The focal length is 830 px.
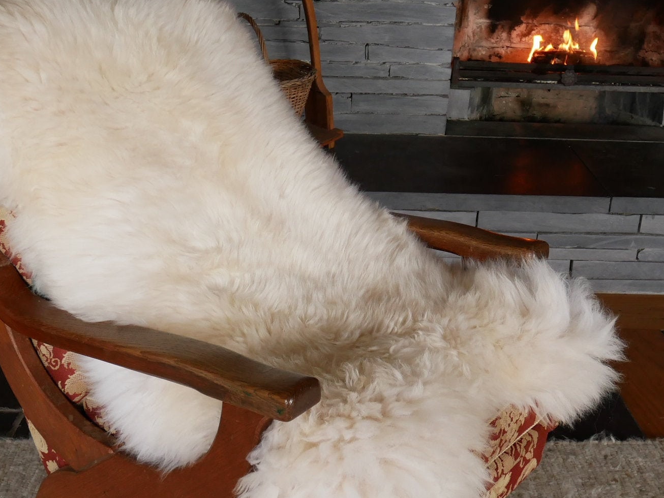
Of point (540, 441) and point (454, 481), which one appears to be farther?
point (540, 441)

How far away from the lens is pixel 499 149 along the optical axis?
2.73m

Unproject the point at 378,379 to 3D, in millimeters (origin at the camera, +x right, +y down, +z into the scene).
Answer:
(58, 164, 1032)

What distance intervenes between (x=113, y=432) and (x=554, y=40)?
2.31 metres

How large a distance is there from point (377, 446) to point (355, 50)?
1920 millimetres

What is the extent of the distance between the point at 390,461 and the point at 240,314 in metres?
0.36

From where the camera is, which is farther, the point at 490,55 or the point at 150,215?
the point at 490,55

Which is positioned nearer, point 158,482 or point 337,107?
point 158,482

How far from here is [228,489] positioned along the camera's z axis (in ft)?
3.26

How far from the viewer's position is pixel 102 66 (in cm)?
129

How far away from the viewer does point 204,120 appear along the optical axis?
138 centimetres

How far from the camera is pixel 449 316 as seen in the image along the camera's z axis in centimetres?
123

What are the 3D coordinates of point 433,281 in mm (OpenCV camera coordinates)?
(173, 55, 1411)

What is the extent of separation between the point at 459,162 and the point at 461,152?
104 millimetres

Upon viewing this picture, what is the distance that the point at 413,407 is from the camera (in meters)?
1.00

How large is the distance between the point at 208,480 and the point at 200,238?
1.29 ft

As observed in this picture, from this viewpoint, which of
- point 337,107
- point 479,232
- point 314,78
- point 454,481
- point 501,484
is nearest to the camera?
point 454,481

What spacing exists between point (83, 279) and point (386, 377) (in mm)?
435

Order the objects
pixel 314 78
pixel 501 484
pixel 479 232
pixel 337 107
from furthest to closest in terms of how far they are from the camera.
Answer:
pixel 337 107
pixel 314 78
pixel 479 232
pixel 501 484

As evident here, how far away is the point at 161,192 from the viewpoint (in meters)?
1.25

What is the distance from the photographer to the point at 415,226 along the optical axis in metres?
1.50

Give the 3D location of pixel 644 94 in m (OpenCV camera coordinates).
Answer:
(1.12, -0.55, 2.98)

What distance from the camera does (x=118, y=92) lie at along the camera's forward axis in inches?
51.1
